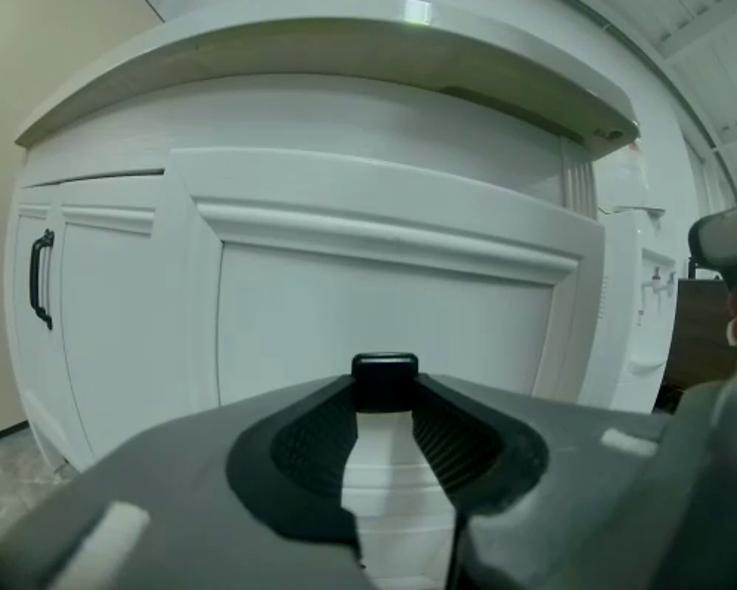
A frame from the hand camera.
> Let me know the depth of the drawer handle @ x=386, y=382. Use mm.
109 mm
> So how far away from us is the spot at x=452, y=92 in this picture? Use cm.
12.7 cm
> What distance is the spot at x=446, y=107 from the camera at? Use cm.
13.1 cm
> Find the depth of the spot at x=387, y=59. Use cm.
10.7 cm
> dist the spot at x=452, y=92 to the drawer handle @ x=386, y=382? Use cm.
21.2 cm
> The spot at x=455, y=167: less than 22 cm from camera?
Yes
